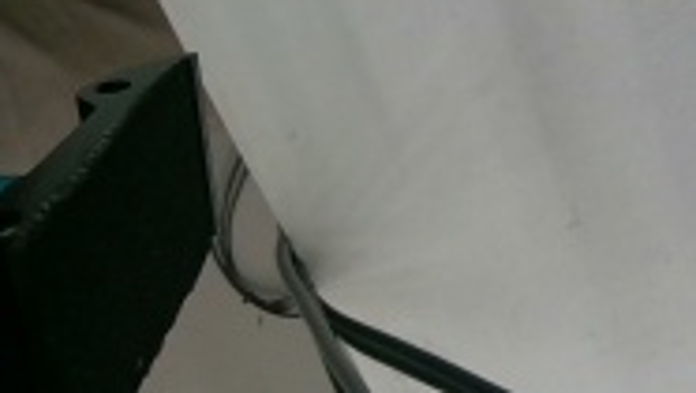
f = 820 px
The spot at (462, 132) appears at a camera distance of 0.290 m.
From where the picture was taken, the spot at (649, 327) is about 0.316 m away.
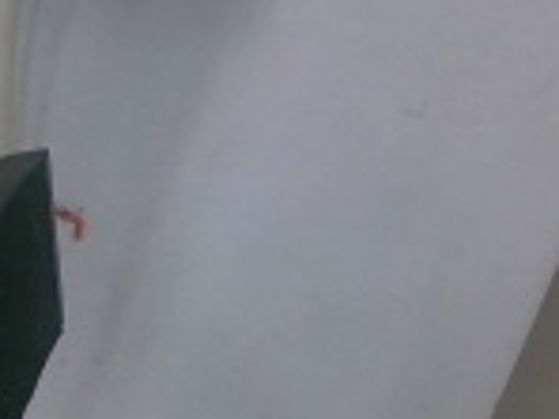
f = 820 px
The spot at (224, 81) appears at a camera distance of 0.225 m.
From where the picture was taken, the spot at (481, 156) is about 0.241 m away.
